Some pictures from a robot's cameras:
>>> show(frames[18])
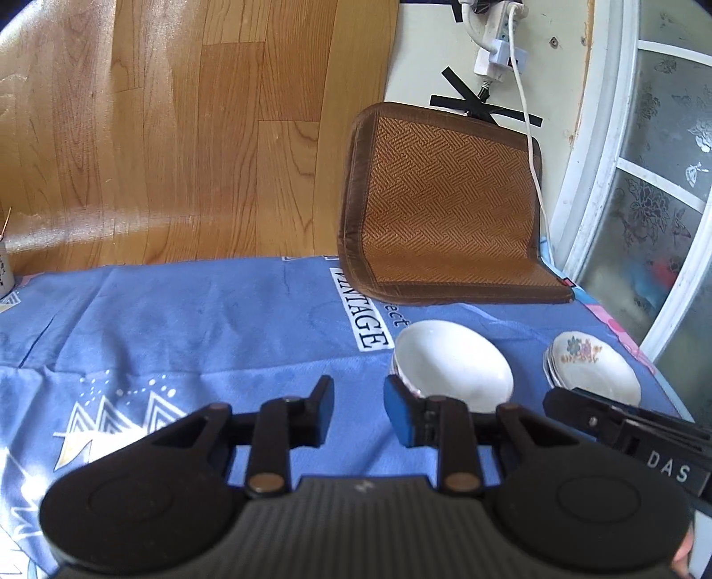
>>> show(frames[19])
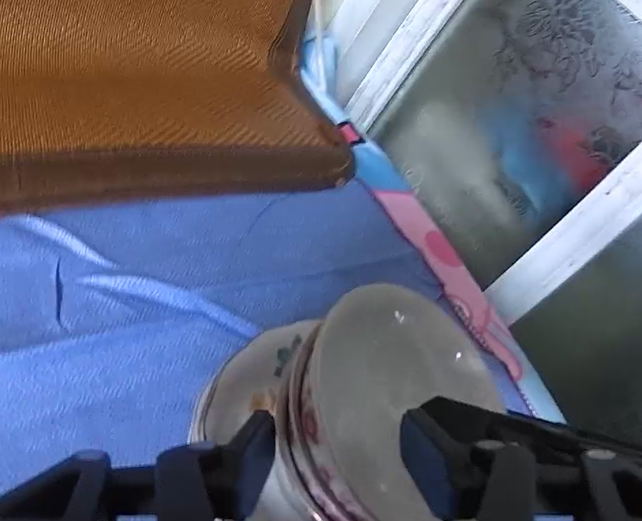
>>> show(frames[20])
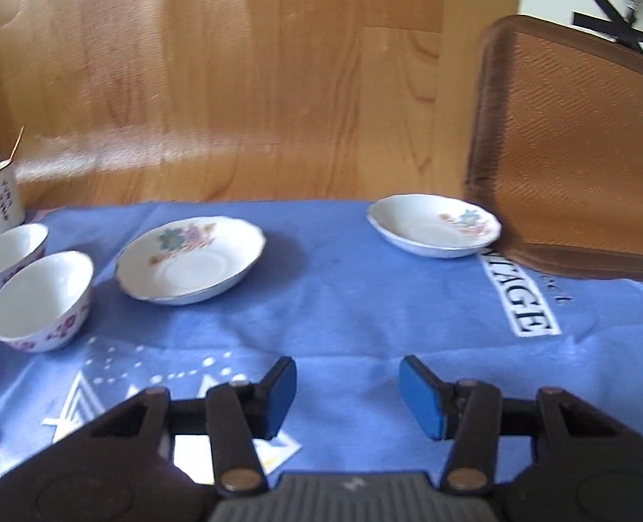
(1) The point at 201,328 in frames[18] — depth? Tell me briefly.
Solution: Close to 302 millimetres.
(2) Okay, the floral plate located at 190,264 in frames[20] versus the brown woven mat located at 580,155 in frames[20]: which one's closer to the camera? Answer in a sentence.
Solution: The closer one is the floral plate.
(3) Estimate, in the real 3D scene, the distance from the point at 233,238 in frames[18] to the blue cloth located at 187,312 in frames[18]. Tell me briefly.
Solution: Just about 176 millimetres.
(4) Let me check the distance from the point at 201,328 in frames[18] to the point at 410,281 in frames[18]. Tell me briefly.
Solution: Straight line: 250 millimetres.
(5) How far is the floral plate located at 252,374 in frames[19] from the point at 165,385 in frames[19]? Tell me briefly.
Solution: Just about 41 millimetres.
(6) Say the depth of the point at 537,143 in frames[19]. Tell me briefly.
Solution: Maybe 431 millimetres.
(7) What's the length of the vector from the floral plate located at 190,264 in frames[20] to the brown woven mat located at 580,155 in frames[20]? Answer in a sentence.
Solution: I get 440 millimetres.
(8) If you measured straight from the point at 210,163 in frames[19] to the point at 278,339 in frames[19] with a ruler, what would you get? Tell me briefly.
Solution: About 144 millimetres apart.
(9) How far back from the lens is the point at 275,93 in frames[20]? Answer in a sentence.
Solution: The point at 275,93 in frames[20] sits about 406 millimetres away.
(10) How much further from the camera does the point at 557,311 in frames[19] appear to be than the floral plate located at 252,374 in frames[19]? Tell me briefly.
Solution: Approximately 231 millimetres.
